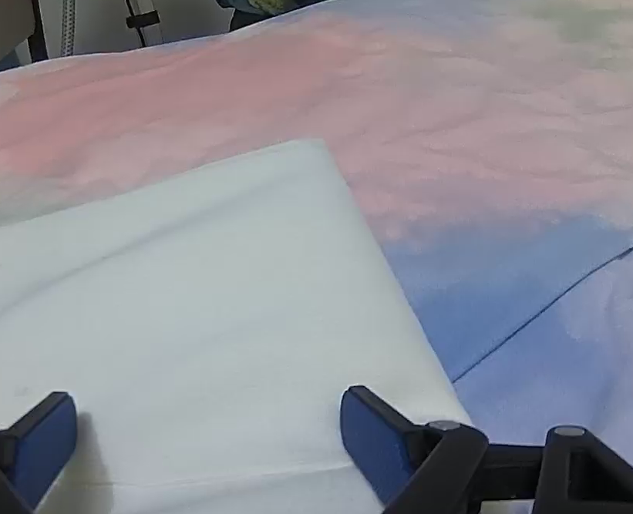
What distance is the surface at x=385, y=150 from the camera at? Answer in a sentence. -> In this image, the depth of the surface at x=385, y=150 is roughly 14 inches.
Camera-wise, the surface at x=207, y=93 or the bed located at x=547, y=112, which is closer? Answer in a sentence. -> Of the surface at x=207, y=93 and the bed located at x=547, y=112, the camera is closer to the bed located at x=547, y=112.
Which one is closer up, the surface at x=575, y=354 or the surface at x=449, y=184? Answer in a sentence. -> Of the surface at x=575, y=354 and the surface at x=449, y=184, the lower depth value goes to the surface at x=575, y=354.
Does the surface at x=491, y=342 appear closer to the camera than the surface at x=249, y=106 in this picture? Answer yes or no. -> yes
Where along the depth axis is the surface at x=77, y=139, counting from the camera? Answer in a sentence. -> The camera is separated from the surface at x=77, y=139 by 17 inches.
